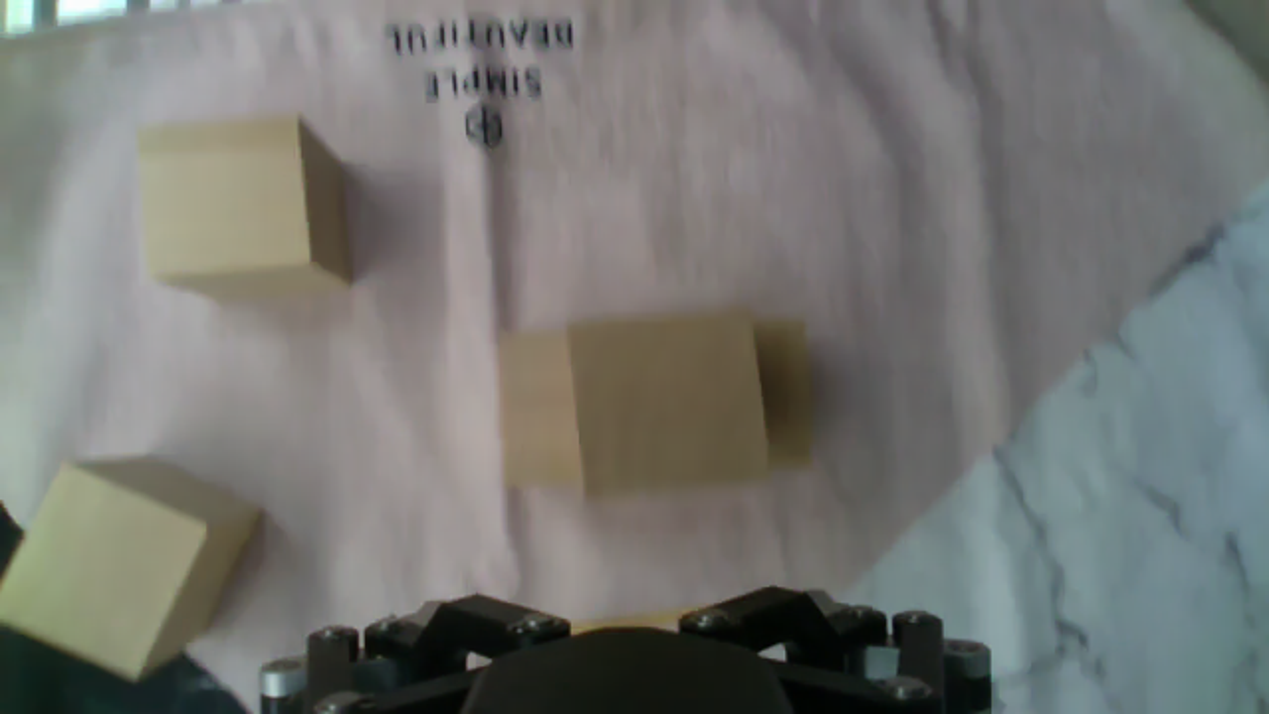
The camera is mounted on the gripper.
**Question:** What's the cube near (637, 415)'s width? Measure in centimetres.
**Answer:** Best guess: 5.3cm.

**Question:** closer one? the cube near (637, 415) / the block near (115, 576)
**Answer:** The nearer one is the cube.

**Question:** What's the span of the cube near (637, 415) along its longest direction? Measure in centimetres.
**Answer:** Approximately 11.6cm.

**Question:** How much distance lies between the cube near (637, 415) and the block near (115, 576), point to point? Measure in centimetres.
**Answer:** About 20.2cm, straight-line.

